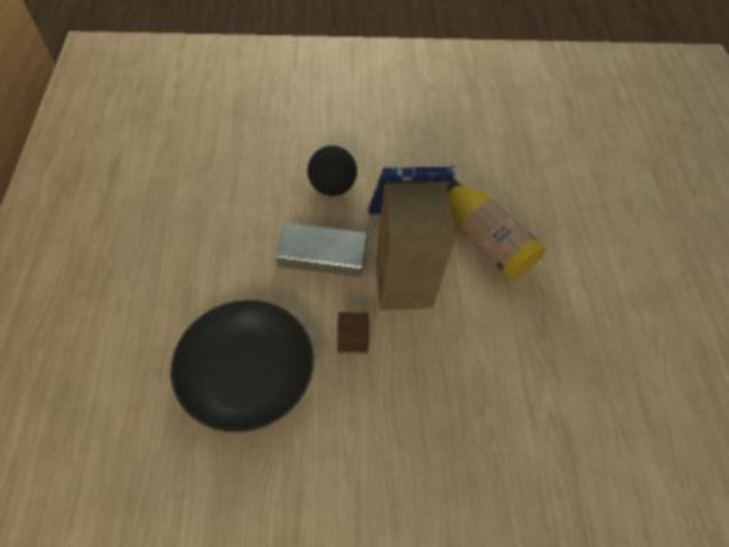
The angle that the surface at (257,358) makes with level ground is 0°.
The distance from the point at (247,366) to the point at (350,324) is 4.9 in.
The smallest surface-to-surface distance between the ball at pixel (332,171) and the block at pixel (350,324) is 7.0 in.
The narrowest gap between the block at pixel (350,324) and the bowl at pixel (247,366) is 1.1 in.
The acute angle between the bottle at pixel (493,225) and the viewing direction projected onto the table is 41°.
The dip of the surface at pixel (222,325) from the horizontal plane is 40°.
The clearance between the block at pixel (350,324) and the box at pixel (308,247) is 2.6 in.
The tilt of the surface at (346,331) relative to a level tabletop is 1°.
